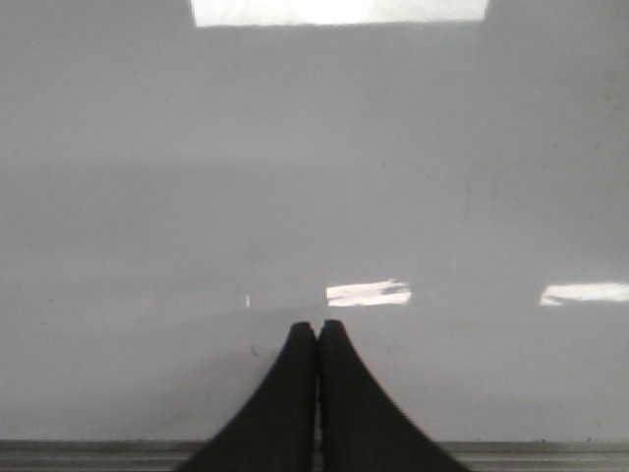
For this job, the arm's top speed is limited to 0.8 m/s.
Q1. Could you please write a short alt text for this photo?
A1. A dark gripper in front of a plain, pale grey surface with bright white patches.

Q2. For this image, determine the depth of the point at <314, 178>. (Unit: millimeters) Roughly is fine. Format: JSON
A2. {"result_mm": 151}

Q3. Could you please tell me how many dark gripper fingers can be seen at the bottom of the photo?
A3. Two

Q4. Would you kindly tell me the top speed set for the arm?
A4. 0.8 m/s

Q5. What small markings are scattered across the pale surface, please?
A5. Small dark specks

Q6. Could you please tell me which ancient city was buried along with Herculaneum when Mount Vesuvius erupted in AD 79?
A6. Pompeii

